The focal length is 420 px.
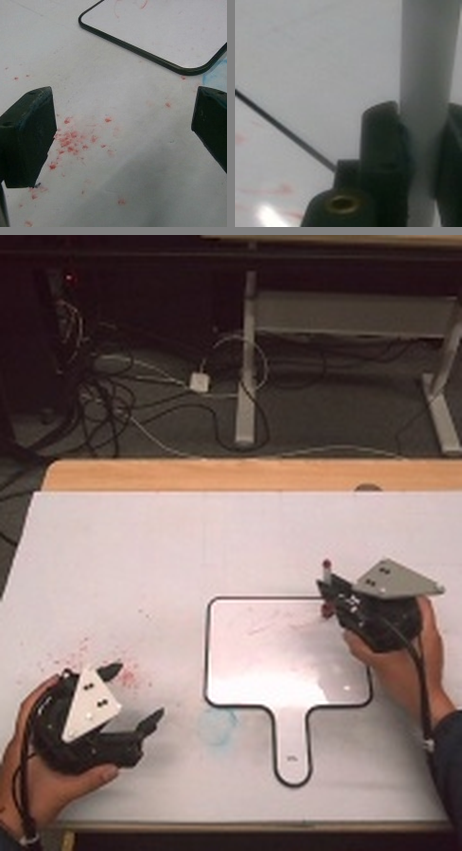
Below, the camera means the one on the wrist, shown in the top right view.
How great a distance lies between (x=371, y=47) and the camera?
0.878 feet

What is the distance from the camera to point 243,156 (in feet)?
0.612

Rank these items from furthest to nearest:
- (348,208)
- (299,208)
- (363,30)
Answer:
(363,30)
(299,208)
(348,208)

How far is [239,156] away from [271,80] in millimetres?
59

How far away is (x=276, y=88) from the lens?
228 mm

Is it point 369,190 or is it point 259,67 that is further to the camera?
point 259,67

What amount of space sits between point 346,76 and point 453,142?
0.523ft

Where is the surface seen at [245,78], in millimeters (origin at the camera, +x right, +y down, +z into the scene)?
(-54, -18, 232)

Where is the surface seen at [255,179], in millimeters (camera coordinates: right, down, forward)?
(-38, 27, 177)

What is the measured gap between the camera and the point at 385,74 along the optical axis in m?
0.246

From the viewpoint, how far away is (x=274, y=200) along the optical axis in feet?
0.558

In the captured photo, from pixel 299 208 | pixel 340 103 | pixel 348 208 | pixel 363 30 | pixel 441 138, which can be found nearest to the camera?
pixel 348 208

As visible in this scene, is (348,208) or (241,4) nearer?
(348,208)

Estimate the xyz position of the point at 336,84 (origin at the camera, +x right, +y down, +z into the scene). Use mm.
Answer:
(-6, -16, 236)

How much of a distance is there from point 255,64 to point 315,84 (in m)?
0.037

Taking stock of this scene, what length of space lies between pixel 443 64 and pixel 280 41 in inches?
7.57

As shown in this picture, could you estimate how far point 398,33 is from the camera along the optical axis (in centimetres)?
28.3

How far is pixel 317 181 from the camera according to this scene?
179 millimetres

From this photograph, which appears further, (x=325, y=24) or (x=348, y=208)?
(x=325, y=24)

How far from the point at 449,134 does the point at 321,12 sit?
0.723 ft

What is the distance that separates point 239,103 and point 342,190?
148mm

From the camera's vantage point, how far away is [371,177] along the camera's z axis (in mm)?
76

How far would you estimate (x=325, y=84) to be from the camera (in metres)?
0.235
